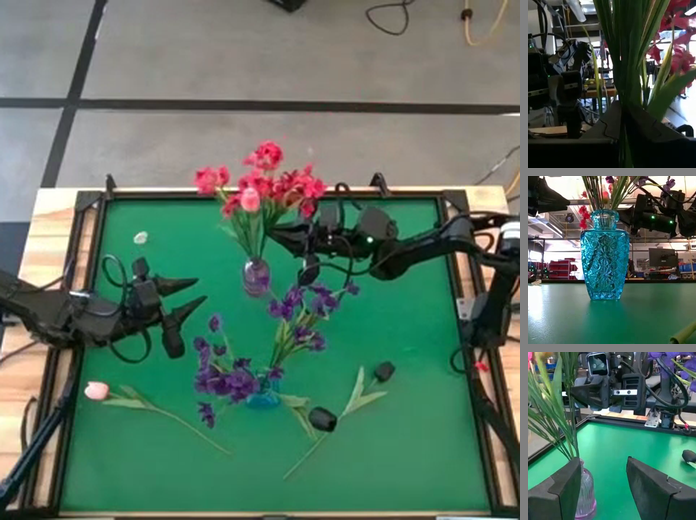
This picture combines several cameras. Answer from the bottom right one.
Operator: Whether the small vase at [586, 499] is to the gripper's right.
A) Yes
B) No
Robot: B) No
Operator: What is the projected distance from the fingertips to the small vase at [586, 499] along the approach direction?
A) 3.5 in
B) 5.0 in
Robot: B) 5.0 in
